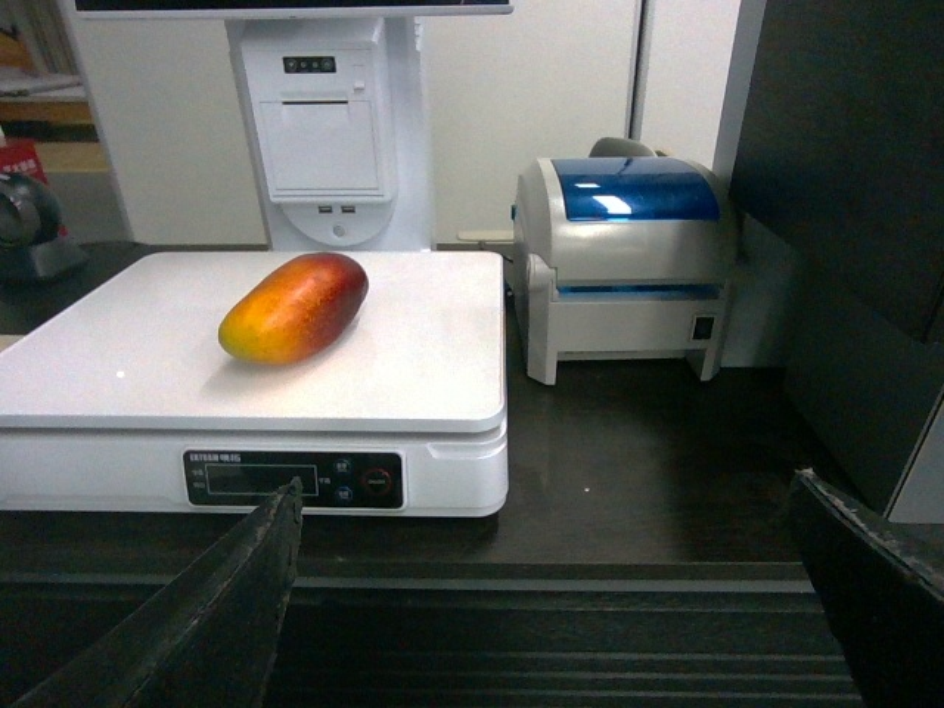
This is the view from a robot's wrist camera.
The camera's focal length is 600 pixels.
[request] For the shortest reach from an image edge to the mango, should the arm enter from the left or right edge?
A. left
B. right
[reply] A
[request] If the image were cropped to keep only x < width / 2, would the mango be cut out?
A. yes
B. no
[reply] B
